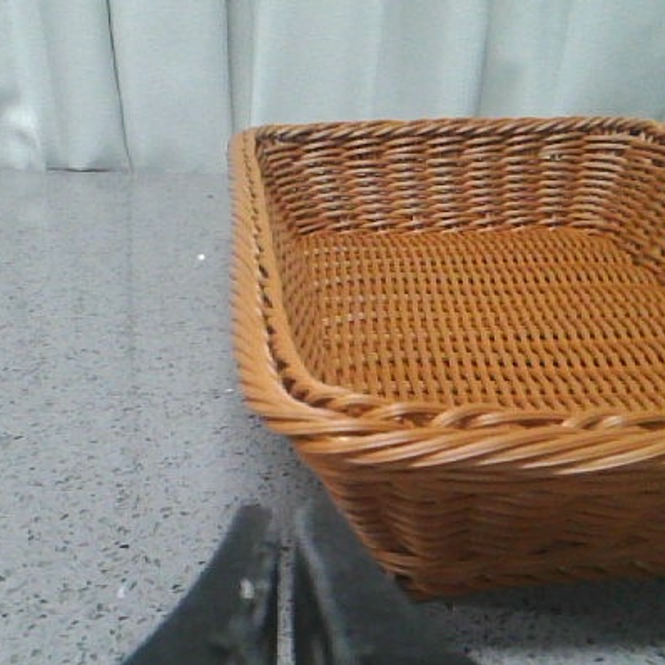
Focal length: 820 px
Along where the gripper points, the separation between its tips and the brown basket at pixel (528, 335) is 228 mm.
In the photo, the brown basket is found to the right of the gripper.
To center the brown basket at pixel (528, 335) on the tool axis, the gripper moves 106 mm right and 36 mm down.
